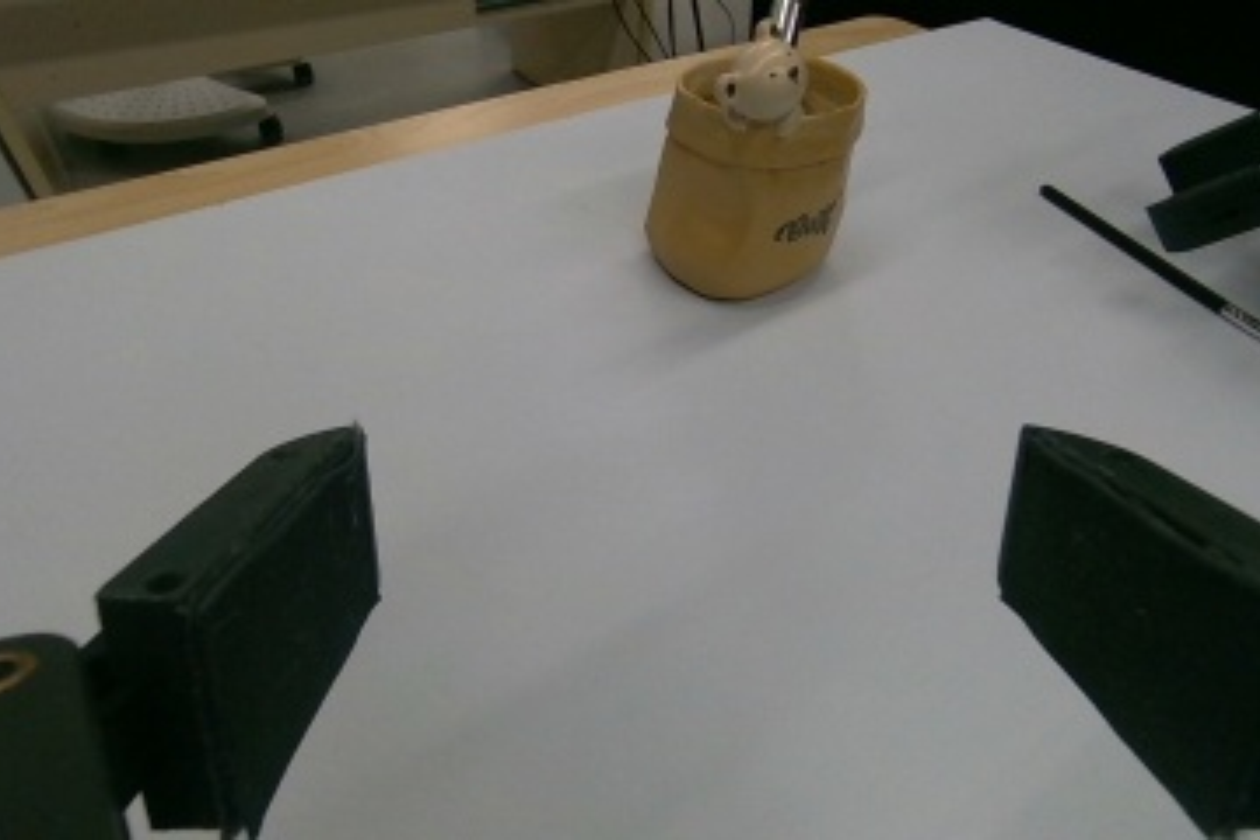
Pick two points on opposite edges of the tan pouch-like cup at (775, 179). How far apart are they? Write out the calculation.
Physical size ≈ 7.6 cm
Edge pixels: (662, 157), (844, 194)
Apparent size = √((844 - 662)² + (194 - 157)²) = 186 px
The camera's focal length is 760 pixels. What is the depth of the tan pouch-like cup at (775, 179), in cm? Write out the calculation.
Depth = focal length · physical size / apparent size = 760 · 7.6 / 186 = 31.1 cm
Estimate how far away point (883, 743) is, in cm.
19.0
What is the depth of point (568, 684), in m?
0.20
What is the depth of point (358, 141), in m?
0.47
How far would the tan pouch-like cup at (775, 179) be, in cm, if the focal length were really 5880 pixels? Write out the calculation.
Depth = focal length · physical size / apparent size = 5880 · 7.6 / 186 = 240.3 cm
